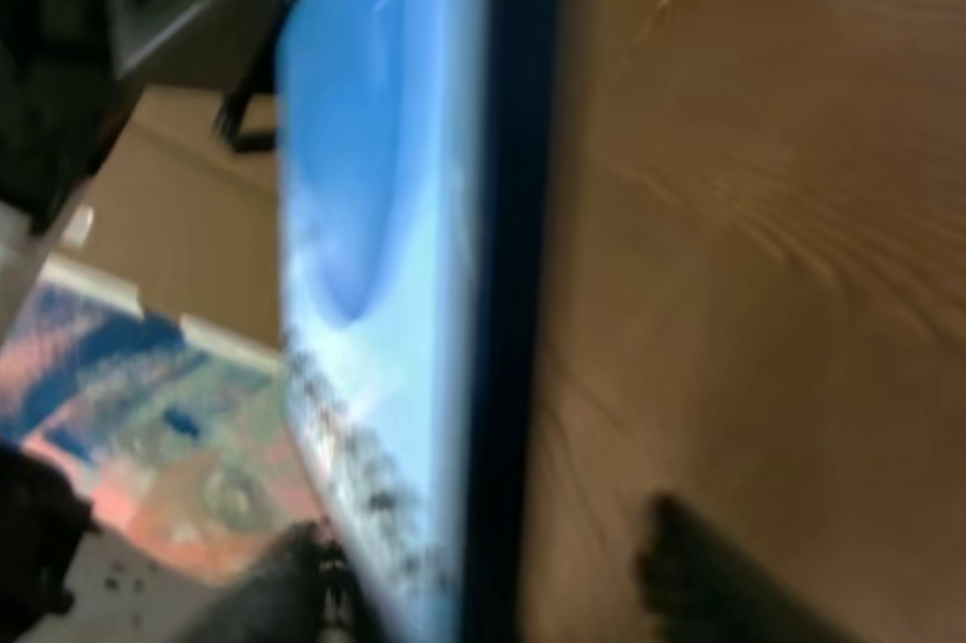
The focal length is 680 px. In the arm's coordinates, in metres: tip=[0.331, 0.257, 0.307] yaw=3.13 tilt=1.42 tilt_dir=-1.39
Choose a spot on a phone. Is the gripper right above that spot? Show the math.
Phone: pixel (390, 413)
Spot straight below the gripper: (463, 567)
Offset right in the image ≈ 0.026 m, ignoring height (the point only appears left of the landing spot because of the viewpoint)
Offset up in the image ≈ -0.007 m, ignoring height (the point only appears above the landing spot because of the viewpoint)
Image right, in the arm's axes = (cos(yaw), sin(yaw)) = (cos(3.13), sin(3.13)) = (-1.000, 0.012)
Image up, in the arm's axes = (-sin(yaw), cos(yaw)) = (-0.012, -1.000)
Move = offset right × image right + offset up × image up = 0.026 × (-1.000, 0.012) + (-0.007) × (-0.012, -1.000) = (-0.026, 0.007) m
Goal = tip + move = (0.331, 0.257) + (-0.026, 0.007) = (0.305, 0.264) m
Length of the move = √((-0.026)² + 0.007²) = 0.027 m
Lined up (within 0.02 m)? 0.027 ≥ 0.02, so no
